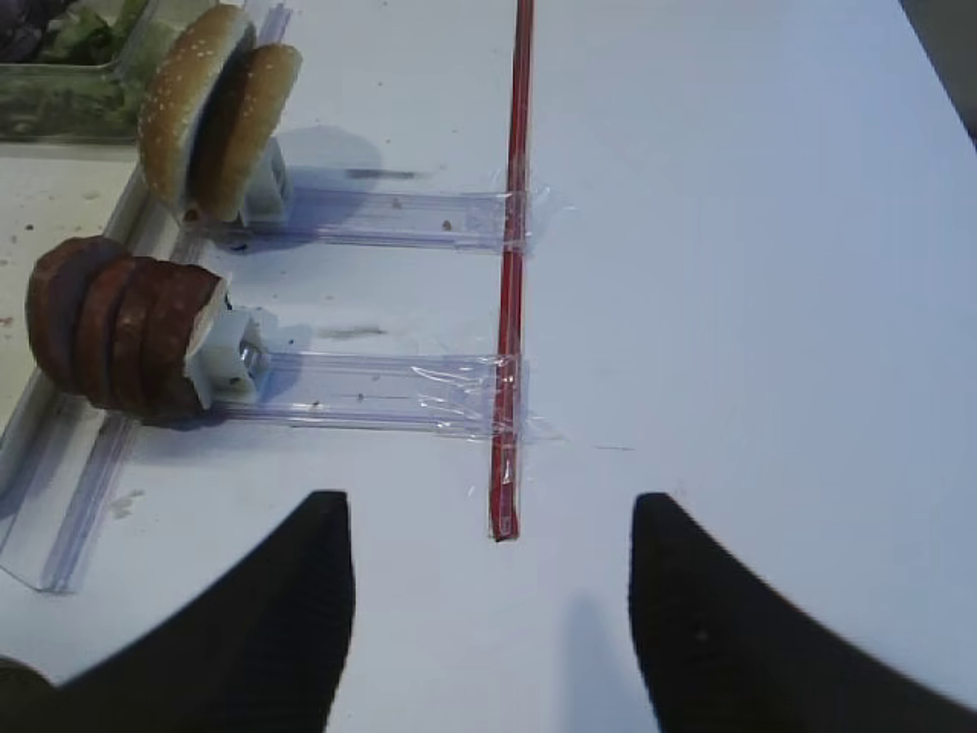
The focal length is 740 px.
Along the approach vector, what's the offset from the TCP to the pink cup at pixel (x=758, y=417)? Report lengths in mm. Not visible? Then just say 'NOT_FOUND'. NOT_FOUND
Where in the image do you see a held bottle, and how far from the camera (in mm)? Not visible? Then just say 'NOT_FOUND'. NOT_FOUND
